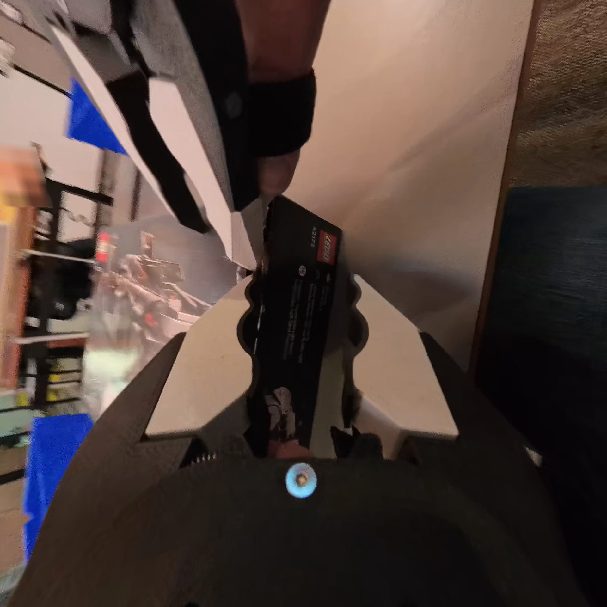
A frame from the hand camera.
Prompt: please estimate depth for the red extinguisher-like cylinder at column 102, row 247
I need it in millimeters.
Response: 360 mm

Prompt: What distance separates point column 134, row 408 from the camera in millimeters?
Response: 67 mm

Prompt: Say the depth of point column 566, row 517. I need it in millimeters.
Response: 154 mm

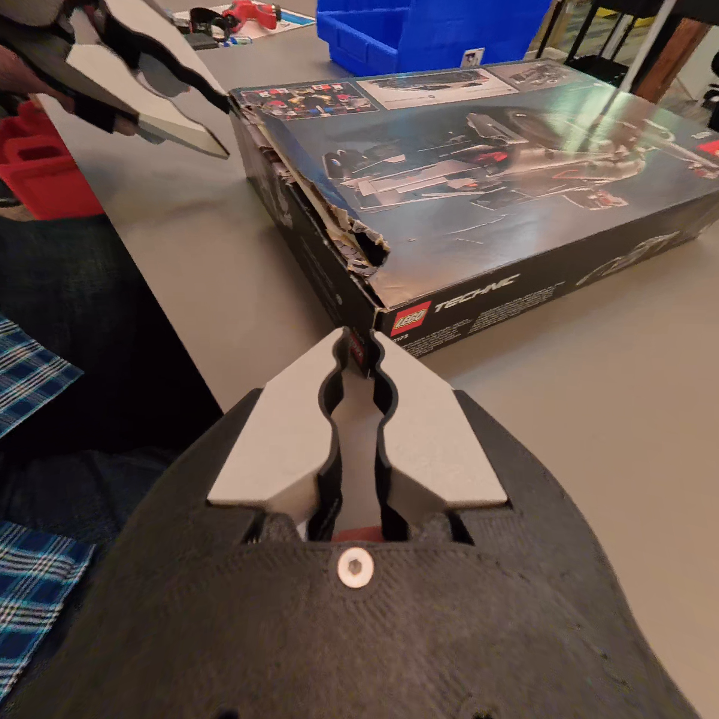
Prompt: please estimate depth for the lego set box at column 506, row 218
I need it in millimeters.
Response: 182 mm

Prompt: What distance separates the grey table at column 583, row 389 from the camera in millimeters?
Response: 203 mm

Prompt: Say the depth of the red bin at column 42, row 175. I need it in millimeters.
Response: 1047 mm

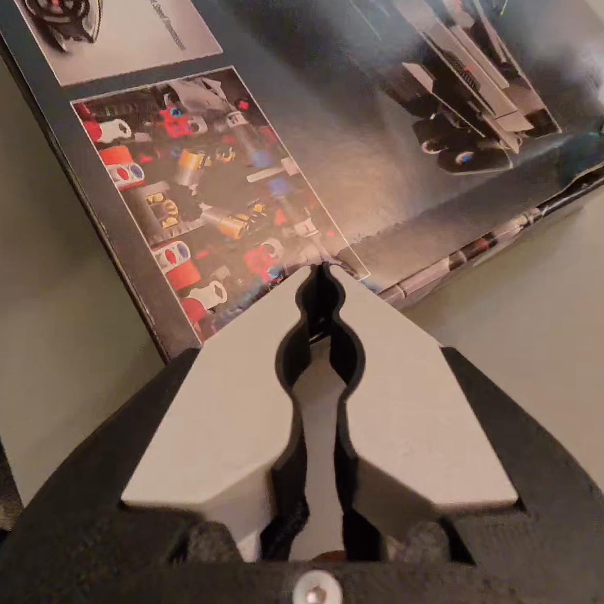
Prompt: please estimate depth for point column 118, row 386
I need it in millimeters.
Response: 181 mm

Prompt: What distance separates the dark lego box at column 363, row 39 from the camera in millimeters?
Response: 179 mm

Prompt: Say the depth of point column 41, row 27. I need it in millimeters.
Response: 152 mm

